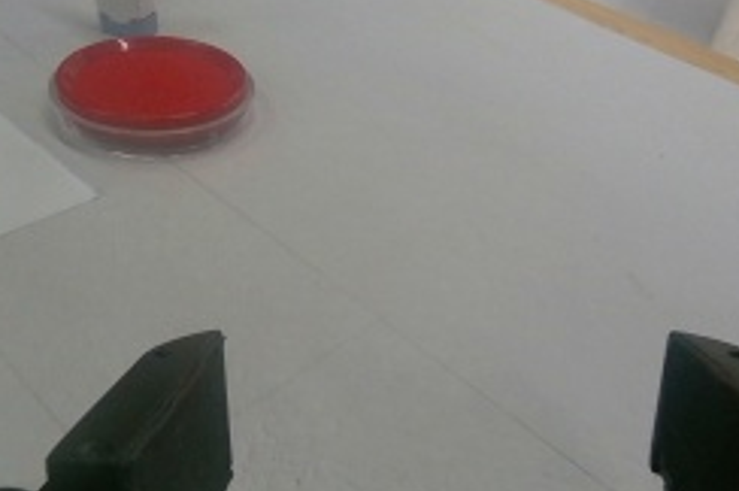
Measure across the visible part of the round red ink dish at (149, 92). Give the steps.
Physical size ≈ 7.4 cm
Edge pixels: (53, 95), (249, 95)
Size in pixels = 249 − 53 = 196 px
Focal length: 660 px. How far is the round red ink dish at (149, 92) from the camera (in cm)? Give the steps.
Depth = focal length × physical size / size in pixels = 660 × 7.4 / 196 = 24.9 cm
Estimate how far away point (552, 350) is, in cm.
20.7
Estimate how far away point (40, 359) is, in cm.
18.0
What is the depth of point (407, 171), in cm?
26.7
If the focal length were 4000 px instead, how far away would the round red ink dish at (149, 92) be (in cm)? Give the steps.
Depth = focal length × physical size / size in pixels = 4000 × 7.4 / 196 = 151.0 cm
